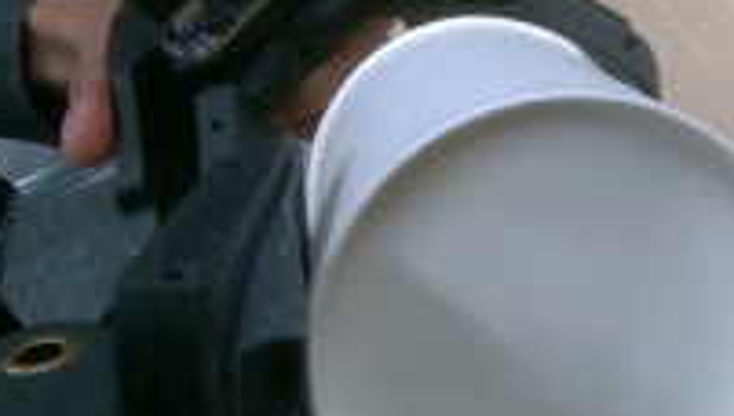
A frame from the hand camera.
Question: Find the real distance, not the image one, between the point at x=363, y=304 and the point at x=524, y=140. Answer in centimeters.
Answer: ~2.1 cm

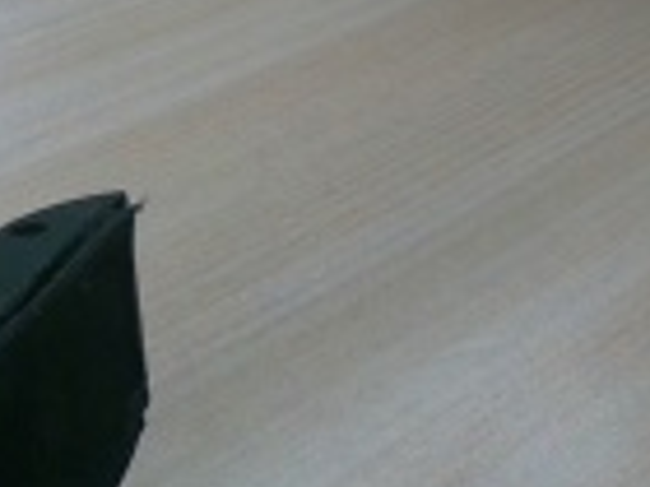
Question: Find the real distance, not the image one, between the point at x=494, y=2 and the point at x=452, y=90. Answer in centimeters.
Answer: ~3.1 cm

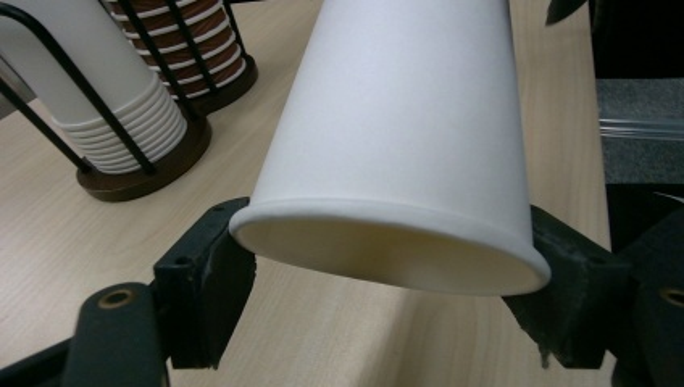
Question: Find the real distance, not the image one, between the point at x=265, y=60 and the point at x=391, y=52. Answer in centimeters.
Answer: ~33.5 cm

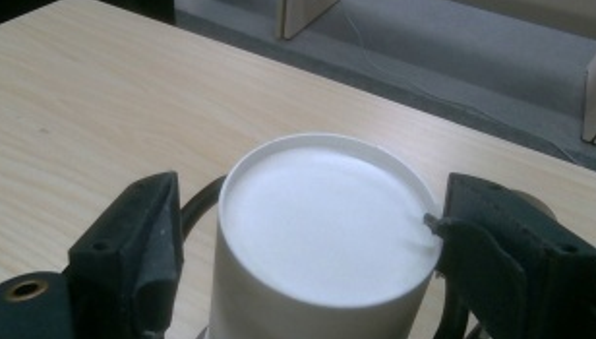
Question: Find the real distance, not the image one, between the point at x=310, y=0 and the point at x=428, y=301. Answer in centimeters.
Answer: ~177.3 cm

